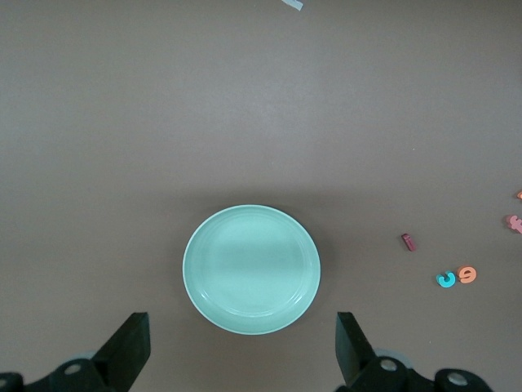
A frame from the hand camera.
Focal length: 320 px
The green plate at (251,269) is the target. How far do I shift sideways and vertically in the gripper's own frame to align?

left by 0.8 centimeters / down by 7.1 centimeters

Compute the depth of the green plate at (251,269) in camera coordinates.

~47.7 centimeters

